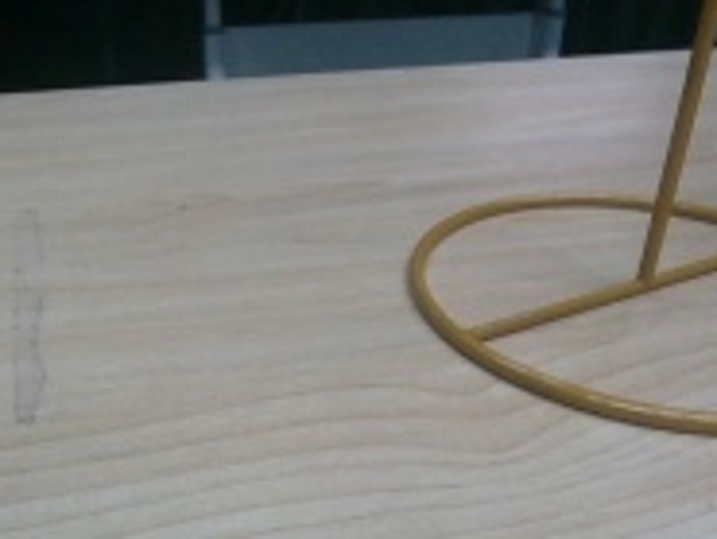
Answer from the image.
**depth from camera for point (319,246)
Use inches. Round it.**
13 in.

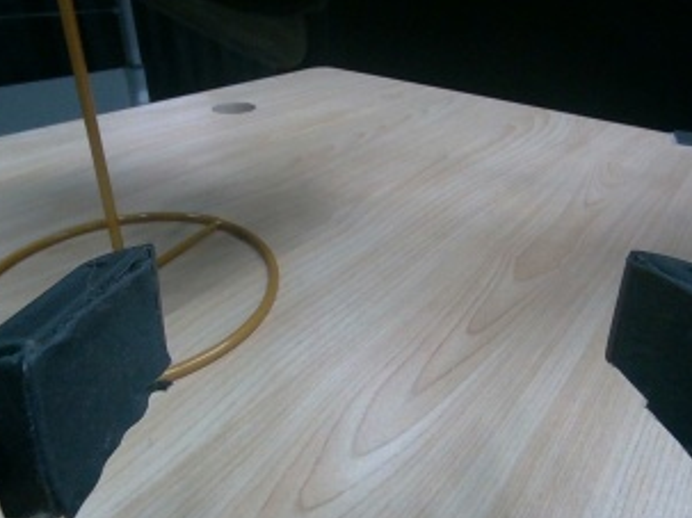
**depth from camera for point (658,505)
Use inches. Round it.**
7 in.

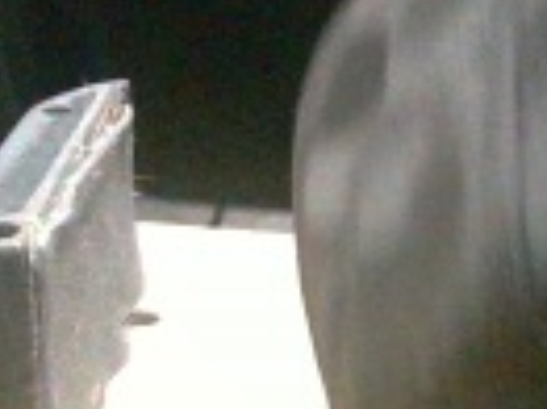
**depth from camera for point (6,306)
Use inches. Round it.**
4 in.

